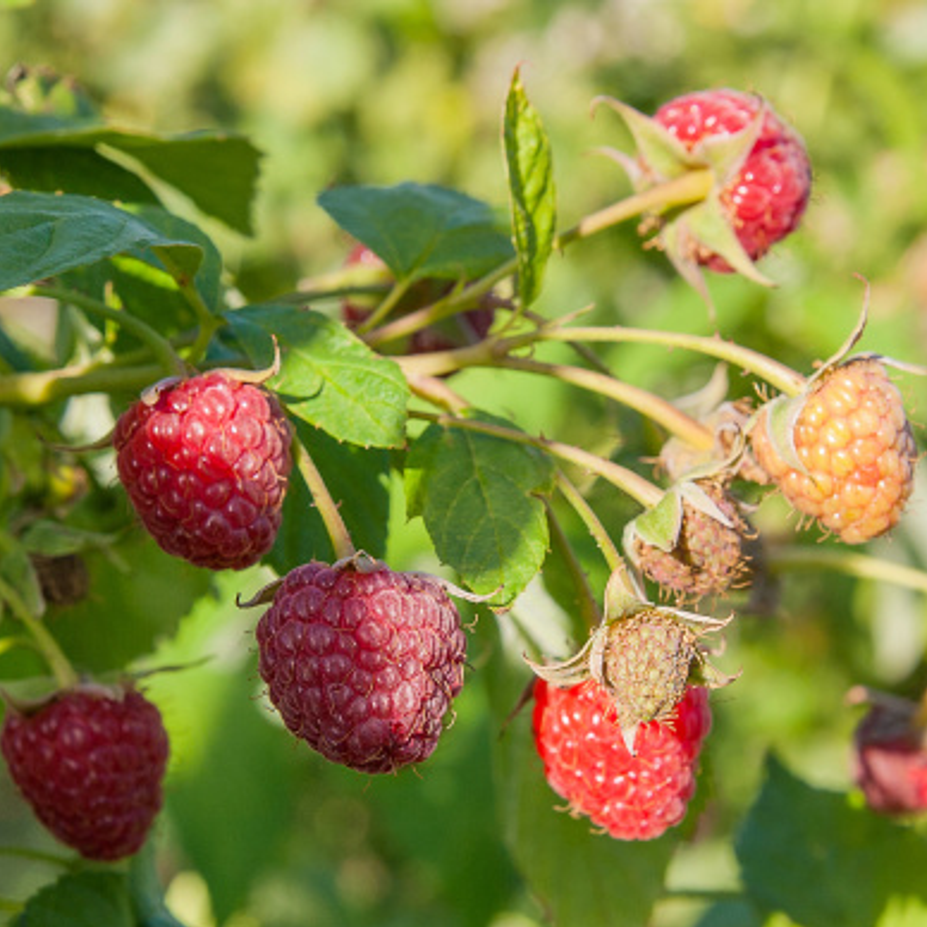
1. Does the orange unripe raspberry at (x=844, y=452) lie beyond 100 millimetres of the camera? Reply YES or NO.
YES
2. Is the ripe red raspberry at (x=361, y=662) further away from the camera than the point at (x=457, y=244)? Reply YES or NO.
NO
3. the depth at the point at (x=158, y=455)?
Roughly 21.6 centimetres
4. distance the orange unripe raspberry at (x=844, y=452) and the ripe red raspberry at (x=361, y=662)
Roughly 5.0 centimetres
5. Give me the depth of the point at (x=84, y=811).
Roughly 25.1 centimetres
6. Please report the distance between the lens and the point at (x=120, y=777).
Roughly 25.1 centimetres
